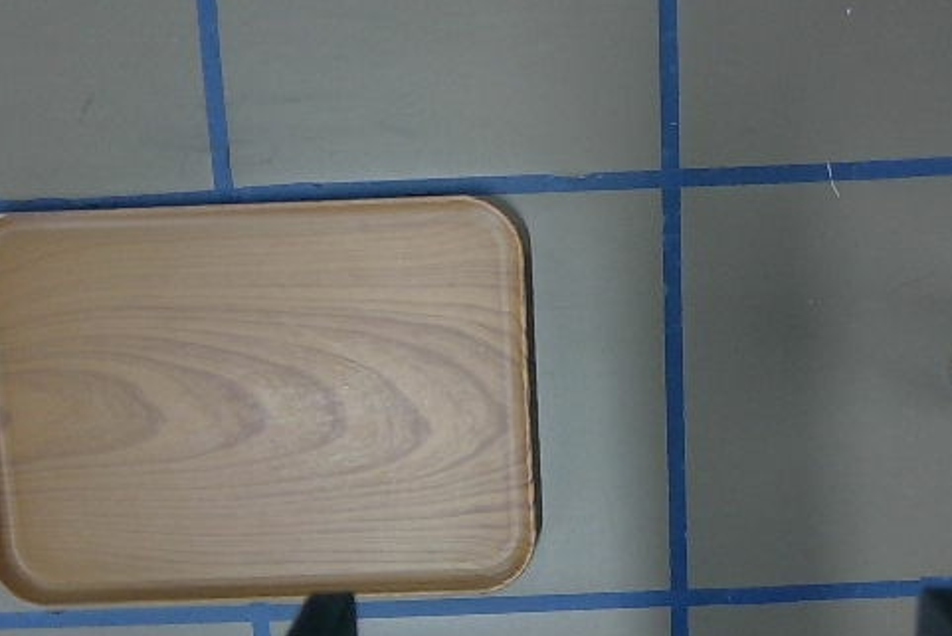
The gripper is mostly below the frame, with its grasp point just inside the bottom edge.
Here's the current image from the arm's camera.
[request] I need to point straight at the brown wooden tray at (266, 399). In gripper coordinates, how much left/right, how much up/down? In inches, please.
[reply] 7.0 inches left and 1.8 inches down
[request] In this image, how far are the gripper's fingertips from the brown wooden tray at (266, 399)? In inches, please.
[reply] 15.5 inches
